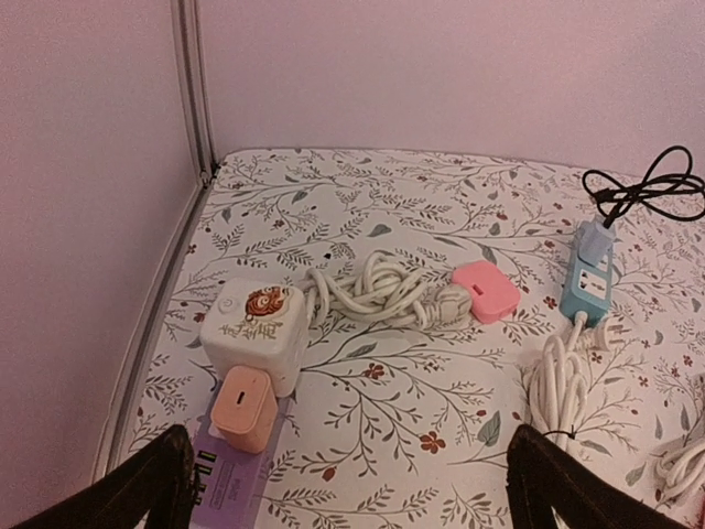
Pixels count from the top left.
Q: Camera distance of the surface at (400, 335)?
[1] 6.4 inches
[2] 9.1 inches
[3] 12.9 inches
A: 3
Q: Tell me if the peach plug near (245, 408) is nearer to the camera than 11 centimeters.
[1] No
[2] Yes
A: 1
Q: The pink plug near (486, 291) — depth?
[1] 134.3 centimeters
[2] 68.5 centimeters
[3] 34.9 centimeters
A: 3
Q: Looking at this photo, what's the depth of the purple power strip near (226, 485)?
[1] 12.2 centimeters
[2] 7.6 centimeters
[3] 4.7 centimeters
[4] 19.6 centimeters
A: 4
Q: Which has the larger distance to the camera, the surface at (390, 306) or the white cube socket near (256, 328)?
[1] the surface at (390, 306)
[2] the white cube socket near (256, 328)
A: 1
